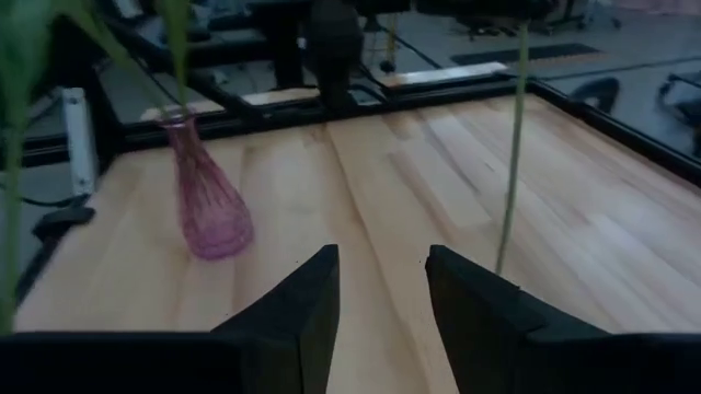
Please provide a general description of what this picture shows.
A pair of black gripper jaws extends over a light wooden tabletop bearing a translucent pink-purple vase, with blurry green stems in the foreground and dark equipment in the background.

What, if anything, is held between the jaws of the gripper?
Nothing appears to be held.

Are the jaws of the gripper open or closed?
Open.

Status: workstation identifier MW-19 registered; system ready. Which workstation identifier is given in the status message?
MW-19

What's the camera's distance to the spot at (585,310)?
28.5 cm

